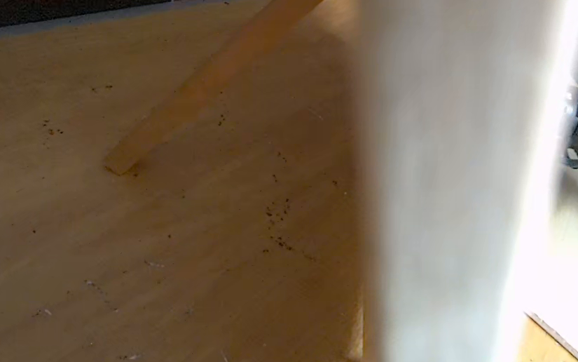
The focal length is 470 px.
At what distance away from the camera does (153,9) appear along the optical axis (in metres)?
0.460

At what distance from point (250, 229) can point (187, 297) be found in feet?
0.193

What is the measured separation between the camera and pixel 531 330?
352mm

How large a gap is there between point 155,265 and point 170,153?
84mm

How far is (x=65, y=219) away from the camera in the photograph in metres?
0.321

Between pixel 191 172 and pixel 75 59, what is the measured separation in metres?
0.125

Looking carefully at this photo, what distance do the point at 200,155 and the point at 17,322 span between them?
0.138m

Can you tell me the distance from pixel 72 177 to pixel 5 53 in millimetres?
113

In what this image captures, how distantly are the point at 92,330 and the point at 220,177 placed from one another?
0.118m

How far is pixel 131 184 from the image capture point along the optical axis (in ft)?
1.134

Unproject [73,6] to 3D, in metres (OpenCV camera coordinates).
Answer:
(-0.163, -0.132, 0.418)

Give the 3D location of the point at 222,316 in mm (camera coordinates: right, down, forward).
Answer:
(-34, 72, 306)

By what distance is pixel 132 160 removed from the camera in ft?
1.116

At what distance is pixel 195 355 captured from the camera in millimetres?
291

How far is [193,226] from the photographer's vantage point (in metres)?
0.337

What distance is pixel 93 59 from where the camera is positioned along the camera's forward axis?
0.403 m

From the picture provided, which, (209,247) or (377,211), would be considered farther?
(209,247)

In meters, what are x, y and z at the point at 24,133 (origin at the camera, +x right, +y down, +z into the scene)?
(-0.158, -0.031, 0.350)

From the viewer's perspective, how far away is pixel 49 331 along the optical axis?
0.933 feet
